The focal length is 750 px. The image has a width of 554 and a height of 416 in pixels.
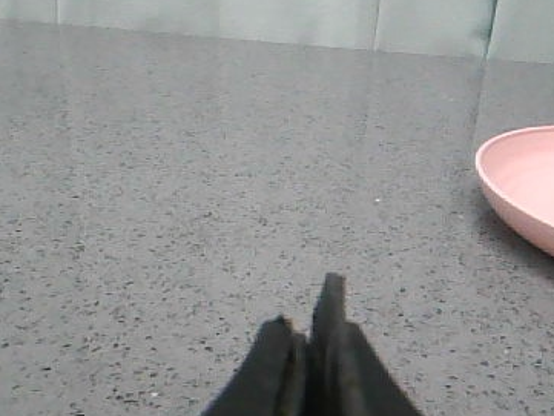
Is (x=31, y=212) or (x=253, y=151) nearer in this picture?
(x=31, y=212)

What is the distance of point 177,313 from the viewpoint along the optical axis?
0.960 ft

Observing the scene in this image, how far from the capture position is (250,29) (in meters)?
0.766

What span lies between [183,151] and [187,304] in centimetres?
17.8

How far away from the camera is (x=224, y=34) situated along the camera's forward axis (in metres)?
0.768

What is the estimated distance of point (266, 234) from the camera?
0.361 m

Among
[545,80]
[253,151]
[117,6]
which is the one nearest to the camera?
[253,151]

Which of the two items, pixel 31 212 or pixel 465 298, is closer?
pixel 465 298

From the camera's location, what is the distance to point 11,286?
306 mm

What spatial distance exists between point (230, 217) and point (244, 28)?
43.1 cm

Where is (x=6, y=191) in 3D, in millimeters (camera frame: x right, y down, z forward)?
(-136, -9, 391)

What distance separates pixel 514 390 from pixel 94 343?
149 mm

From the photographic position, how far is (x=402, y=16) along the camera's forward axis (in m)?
0.749

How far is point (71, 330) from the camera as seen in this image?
0.280 meters

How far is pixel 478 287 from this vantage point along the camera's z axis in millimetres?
323

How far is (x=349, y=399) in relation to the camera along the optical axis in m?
0.092

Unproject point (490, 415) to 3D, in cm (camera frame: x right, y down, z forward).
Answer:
(7.0, 6.8, 24.6)

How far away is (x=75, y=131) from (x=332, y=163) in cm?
16.3

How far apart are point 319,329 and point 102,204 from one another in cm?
27.5

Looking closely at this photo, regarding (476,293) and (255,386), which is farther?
(476,293)

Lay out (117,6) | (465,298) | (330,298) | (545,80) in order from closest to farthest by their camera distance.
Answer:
1. (330,298)
2. (465,298)
3. (545,80)
4. (117,6)

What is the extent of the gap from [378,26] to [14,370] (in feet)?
1.916

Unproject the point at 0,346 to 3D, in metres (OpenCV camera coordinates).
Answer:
(-0.096, 0.048, 0.269)
